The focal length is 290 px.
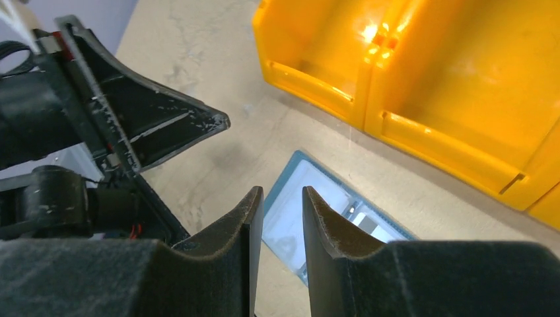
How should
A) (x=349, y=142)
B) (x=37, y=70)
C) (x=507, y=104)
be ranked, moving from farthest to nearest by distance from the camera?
(x=349, y=142) → (x=507, y=104) → (x=37, y=70)

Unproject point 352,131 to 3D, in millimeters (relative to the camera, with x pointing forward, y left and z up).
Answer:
(274, -64, 30)

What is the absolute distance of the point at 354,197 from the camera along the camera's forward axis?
0.259 m

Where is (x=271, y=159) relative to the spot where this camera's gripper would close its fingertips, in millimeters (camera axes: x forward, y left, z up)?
(169, 13, 19)

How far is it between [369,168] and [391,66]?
10.4cm

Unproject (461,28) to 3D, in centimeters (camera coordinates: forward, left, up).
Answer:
(23.1, -14.4, 11.0)

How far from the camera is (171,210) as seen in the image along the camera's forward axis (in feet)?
1.304

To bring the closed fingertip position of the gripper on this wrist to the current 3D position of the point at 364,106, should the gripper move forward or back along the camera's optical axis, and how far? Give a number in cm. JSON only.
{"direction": "forward", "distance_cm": 6.8}

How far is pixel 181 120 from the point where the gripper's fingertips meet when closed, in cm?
11.0

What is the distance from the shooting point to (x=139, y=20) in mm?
485

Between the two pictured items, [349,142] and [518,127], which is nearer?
[518,127]

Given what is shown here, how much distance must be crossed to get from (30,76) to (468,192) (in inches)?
12.71

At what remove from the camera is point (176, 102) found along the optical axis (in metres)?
0.208

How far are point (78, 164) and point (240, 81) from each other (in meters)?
0.397

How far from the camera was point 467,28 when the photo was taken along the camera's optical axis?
0.229 m

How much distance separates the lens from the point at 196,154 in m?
0.381

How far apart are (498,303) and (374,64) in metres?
0.181

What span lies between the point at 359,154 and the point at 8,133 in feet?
0.859

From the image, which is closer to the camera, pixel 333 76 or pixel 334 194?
pixel 334 194

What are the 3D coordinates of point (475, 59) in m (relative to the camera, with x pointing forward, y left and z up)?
(0.225, -0.151, 0.083)

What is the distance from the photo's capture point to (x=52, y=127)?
0.192 meters

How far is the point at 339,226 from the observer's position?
0.091 m

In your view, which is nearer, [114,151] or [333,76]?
[114,151]

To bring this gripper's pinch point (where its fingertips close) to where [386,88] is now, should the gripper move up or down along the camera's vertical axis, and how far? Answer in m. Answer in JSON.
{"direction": "up", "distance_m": 0.066}

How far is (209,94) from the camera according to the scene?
0.379 meters

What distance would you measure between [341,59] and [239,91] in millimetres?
132

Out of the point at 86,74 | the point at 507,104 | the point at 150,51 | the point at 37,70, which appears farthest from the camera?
the point at 150,51
